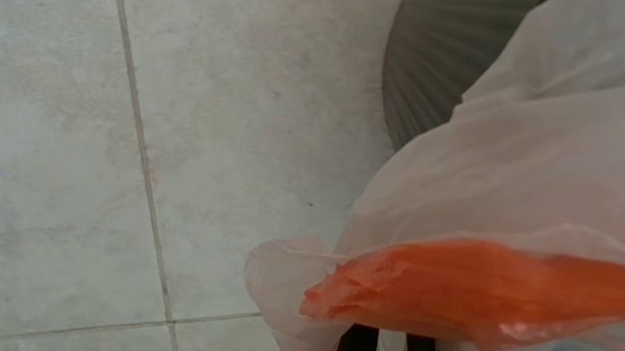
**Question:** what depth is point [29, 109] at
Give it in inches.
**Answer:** ~12.6 in

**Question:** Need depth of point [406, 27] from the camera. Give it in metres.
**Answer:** ~0.299 m

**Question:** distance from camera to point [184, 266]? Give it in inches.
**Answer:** ~13.8 in

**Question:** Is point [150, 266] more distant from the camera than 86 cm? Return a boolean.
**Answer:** false

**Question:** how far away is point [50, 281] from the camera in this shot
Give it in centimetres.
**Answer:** ~34.8 cm

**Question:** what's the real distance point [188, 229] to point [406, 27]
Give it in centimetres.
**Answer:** ~16.9 cm

